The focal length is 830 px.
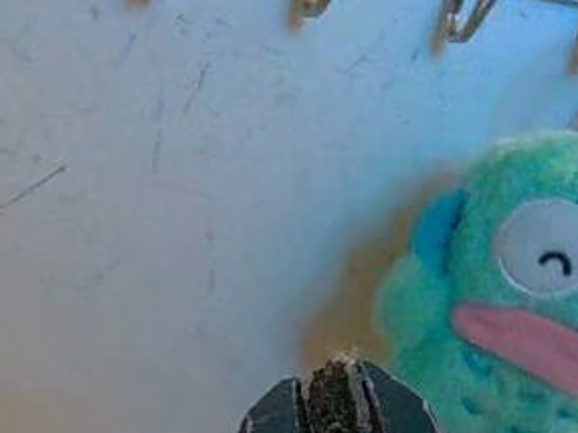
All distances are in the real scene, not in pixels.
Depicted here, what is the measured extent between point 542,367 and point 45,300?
12.3 centimetres

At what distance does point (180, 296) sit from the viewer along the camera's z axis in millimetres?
218

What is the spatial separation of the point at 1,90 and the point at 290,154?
7.2 centimetres

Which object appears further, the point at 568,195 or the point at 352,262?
the point at 352,262

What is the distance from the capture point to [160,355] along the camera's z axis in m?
0.221

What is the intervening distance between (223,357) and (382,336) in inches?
1.76

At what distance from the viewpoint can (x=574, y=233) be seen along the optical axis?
184 mm

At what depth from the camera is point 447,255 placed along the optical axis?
20.2 centimetres

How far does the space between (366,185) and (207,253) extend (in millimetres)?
46

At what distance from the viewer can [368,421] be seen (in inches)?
3.51

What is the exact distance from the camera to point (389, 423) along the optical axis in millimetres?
89

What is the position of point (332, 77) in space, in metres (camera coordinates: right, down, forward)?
(0.010, -0.034, 0.211)

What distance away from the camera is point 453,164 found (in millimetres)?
225

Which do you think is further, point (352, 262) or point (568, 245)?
point (352, 262)

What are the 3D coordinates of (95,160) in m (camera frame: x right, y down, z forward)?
(-0.047, -0.013, 0.201)

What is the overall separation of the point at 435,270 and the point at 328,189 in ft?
0.118

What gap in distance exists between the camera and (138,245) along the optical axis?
21.1 cm

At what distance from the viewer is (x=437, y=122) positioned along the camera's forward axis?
0.221m

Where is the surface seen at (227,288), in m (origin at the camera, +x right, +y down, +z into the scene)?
(-0.017, 0.019, 0.220)

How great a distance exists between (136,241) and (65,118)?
0.036 m
